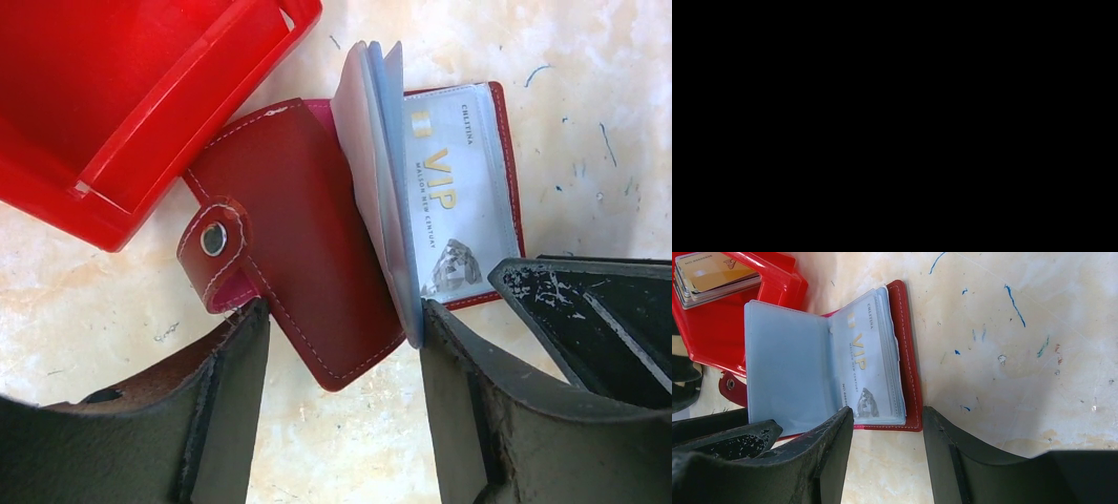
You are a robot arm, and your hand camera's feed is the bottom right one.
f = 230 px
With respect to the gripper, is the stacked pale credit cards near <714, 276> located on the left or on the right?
Left
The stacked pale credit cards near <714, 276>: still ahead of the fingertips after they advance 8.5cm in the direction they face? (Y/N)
Y
